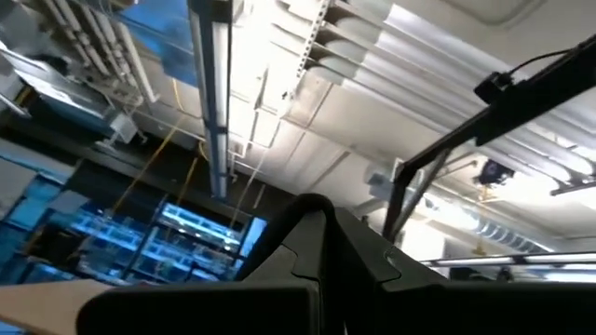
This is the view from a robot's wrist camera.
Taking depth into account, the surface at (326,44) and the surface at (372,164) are 1.8 metres apart.
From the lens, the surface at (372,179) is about 3.1 metres away.
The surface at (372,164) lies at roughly 3.2 metres from the camera.
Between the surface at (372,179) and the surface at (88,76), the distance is 3.2 metres.
